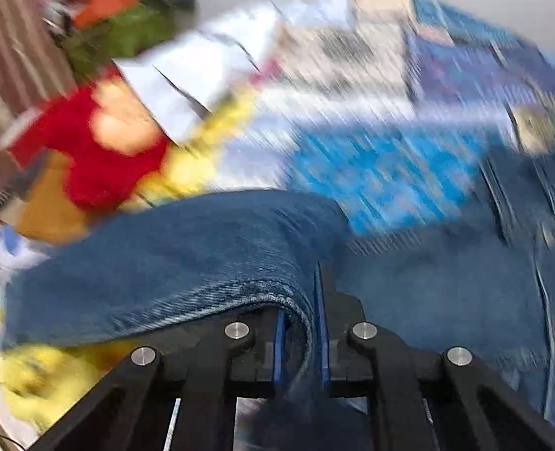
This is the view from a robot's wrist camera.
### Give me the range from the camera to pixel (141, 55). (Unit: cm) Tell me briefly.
The distance from the camera to pixel (141, 55) is 117.1 cm.

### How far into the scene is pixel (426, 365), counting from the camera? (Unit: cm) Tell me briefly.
Pixel (426, 365) has a depth from the camera of 6.5 cm.

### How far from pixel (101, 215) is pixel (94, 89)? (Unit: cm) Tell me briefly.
Pixel (101, 215) lies at a distance from pixel (94, 89) of about 23.0 cm.

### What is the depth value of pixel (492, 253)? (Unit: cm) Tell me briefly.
Pixel (492, 253) has a depth from the camera of 23.6 cm.

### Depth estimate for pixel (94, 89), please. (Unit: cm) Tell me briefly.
The distance from the camera to pixel (94, 89) is 43.0 cm.

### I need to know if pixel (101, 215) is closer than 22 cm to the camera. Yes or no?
No

